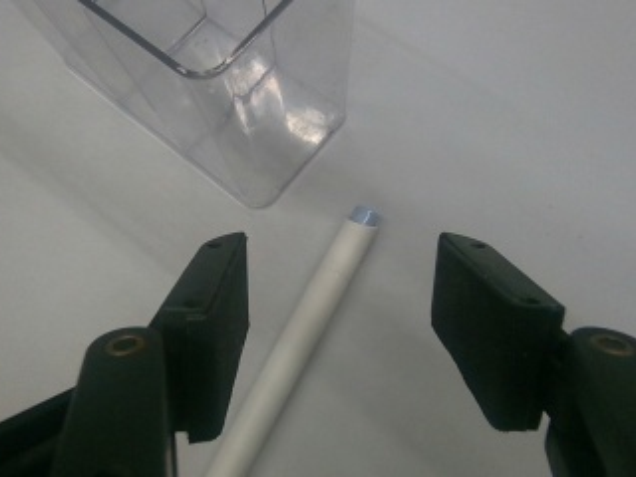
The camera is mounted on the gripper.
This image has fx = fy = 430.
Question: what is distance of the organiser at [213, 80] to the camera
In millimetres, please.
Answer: 92 millimetres.

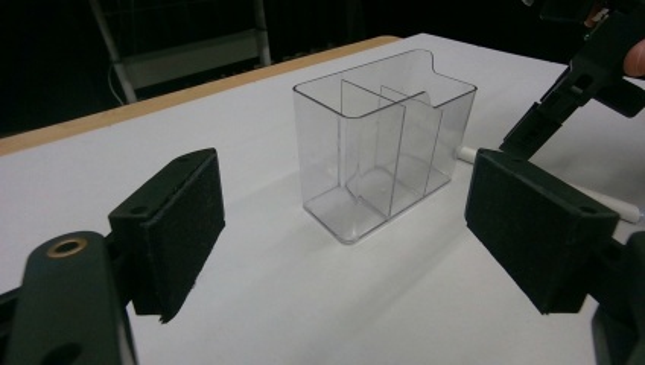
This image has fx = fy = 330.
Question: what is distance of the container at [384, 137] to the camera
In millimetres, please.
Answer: 203 millimetres.

